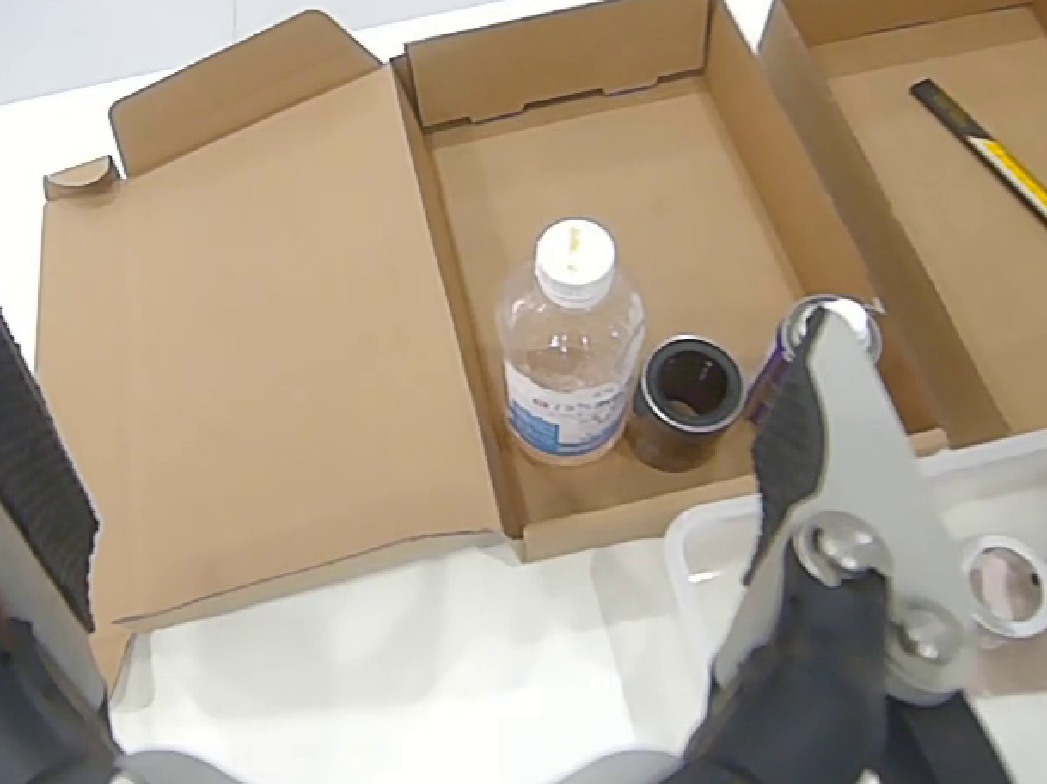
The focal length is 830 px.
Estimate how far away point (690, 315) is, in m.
0.49
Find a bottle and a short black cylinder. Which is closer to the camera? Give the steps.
Bottle: pixel (573, 317), depth ≈ 33.5 cm
Short black cylinder: pixel (695, 387), depth ≈ 41.4 cm
Depths: 33.5 < 41.4
Closer: bottle
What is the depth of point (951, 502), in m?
0.42
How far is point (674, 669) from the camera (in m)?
0.41
